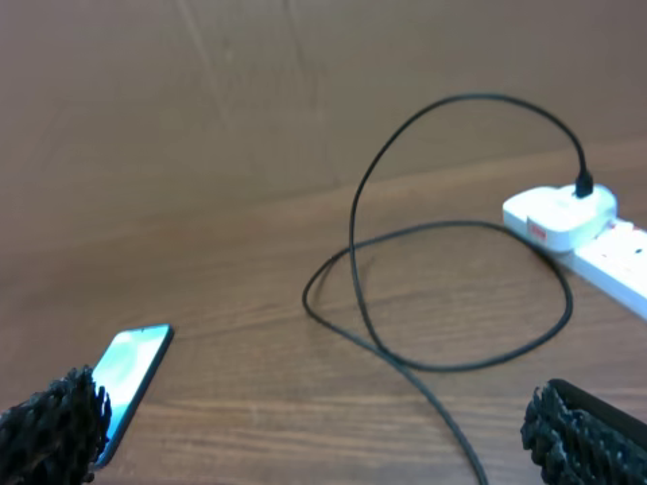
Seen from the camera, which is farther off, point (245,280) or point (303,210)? point (303,210)
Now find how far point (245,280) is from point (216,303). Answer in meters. 0.045
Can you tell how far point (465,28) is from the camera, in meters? 0.521
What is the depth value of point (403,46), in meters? 0.547
